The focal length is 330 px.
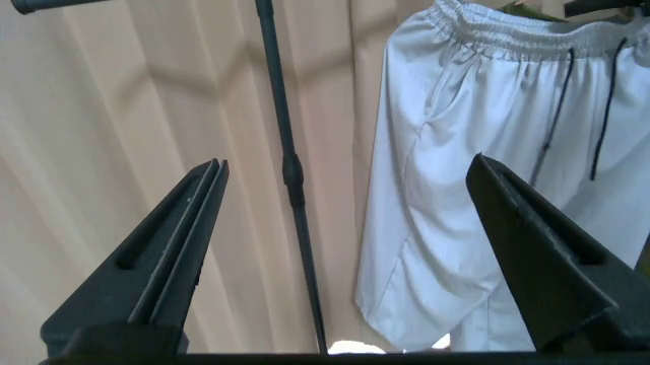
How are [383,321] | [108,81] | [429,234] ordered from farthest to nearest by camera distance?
[383,321] > [429,234] > [108,81]

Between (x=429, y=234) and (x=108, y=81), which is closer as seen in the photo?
(x=108, y=81)

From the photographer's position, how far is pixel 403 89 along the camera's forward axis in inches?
24.31

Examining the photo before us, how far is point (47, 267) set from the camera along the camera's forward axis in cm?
73.7

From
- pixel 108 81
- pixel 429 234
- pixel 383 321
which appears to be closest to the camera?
pixel 108 81

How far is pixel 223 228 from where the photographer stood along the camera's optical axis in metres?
0.815

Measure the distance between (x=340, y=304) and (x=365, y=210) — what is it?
432 mm

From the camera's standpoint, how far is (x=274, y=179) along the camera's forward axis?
2.479ft

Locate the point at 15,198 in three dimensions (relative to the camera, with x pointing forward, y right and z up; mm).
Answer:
(647, -609, -30)

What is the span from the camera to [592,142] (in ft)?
1.567

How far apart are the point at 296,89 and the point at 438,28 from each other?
0.305 m

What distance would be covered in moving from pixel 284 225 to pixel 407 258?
0.325 metres

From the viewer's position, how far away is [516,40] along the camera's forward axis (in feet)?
1.555

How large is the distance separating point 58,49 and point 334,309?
100.2 centimetres

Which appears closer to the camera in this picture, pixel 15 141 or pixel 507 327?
pixel 15 141

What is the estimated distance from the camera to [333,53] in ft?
2.189

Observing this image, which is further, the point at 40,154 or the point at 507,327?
the point at 507,327

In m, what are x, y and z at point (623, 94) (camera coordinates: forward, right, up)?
(0.430, 0.387, 0.115)

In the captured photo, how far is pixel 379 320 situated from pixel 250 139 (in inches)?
25.63

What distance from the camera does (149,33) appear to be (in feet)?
1.811

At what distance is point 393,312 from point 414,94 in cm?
63.1

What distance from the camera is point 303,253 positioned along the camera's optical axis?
2.119ft

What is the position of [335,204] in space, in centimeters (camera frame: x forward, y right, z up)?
(88.2, 3.0, -5.6)
